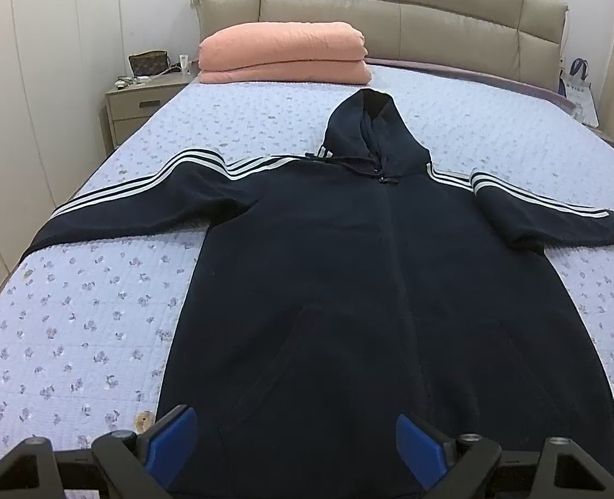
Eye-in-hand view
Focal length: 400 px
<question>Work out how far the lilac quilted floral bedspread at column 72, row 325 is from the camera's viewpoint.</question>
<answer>around 40.7cm</answer>
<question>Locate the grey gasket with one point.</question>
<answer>not in view</answer>
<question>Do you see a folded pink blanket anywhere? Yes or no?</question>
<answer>yes</answer>
